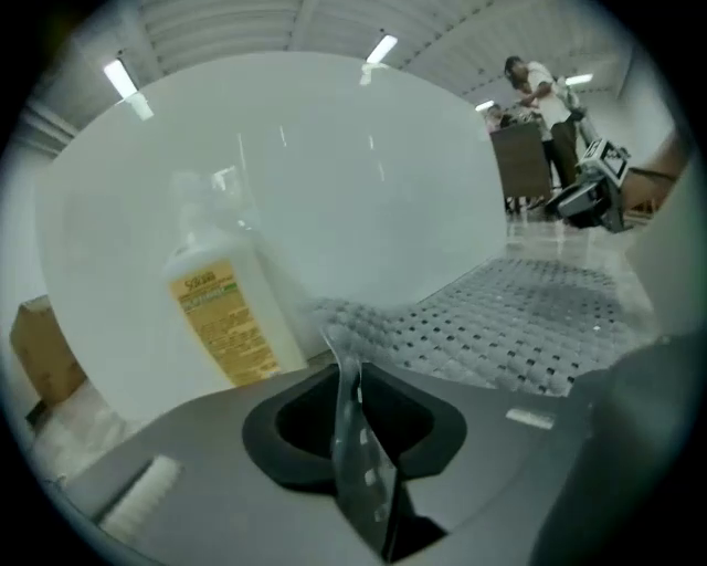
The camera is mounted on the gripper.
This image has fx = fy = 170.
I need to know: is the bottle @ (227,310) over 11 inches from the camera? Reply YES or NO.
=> NO.
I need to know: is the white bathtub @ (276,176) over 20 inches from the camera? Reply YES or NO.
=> NO.
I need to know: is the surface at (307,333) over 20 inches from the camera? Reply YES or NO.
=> NO.
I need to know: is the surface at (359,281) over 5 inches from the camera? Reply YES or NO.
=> YES.
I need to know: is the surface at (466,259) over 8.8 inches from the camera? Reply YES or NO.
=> YES.
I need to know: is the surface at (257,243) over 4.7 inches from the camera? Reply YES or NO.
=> YES.
